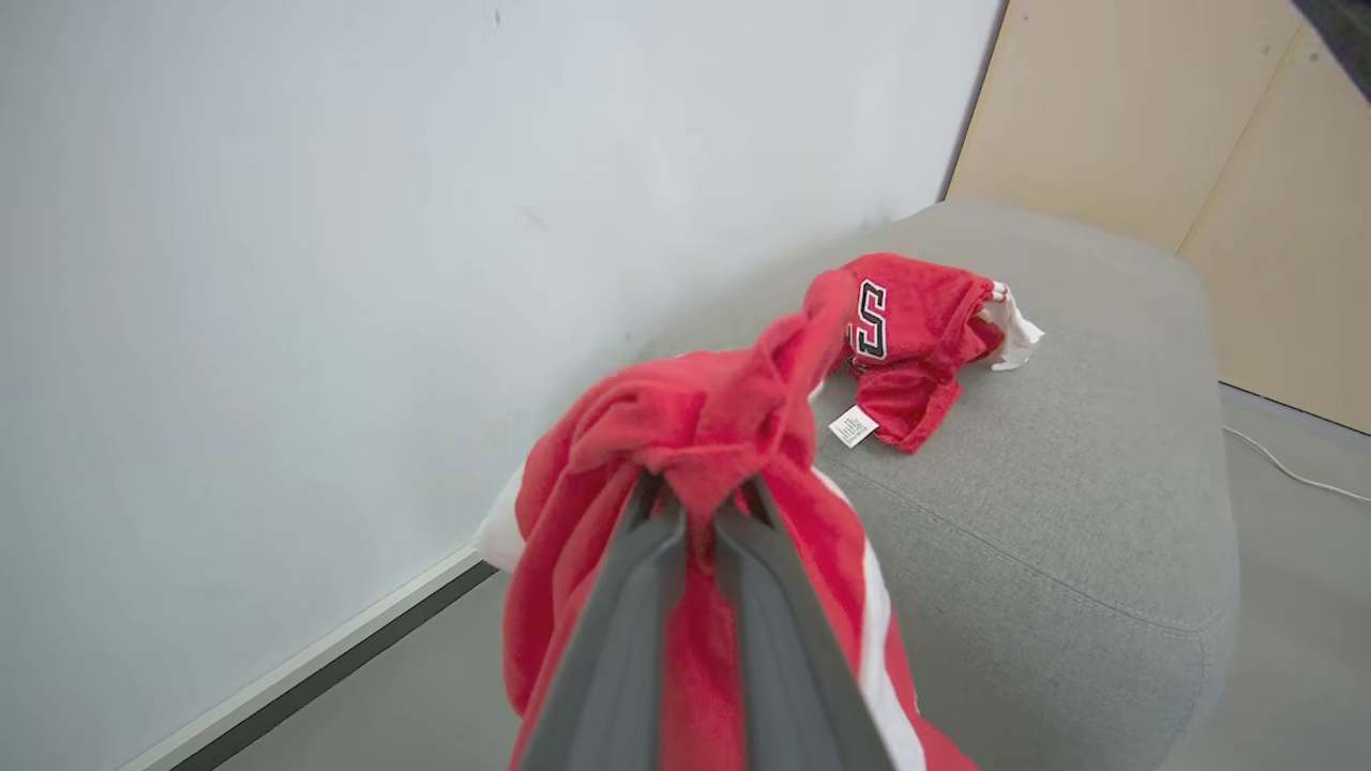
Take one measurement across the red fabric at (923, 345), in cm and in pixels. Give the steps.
Real size ≈ 14.7 cm
Opposite edges: (920, 261), (927, 438)
Size in the image = sqrt((927 - 920)^2 + (438 - 261)^2) = 177 px
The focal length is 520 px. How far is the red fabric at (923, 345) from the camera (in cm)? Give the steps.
Depth = focal length * real size / size in the image = 520 * 14.7 / 177 = 43.2 cm
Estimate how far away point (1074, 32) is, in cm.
108.7
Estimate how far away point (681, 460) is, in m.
0.10
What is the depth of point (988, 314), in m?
0.41
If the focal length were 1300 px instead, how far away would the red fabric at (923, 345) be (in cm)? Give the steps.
Depth = focal length * real size / size in the image = 1300 * 14.7 / 177 = 108.0 cm
